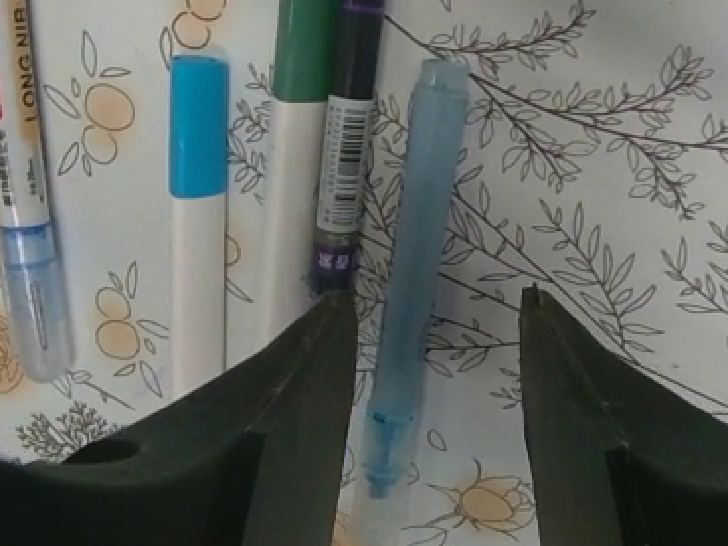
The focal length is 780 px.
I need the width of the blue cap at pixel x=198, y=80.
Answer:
1.2 centimetres wide.
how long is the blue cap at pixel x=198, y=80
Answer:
Probably 3.1 centimetres.
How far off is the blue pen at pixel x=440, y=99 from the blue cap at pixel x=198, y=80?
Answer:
roughly 5.5 centimetres
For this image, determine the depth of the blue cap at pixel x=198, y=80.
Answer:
That's 16.9 centimetres.
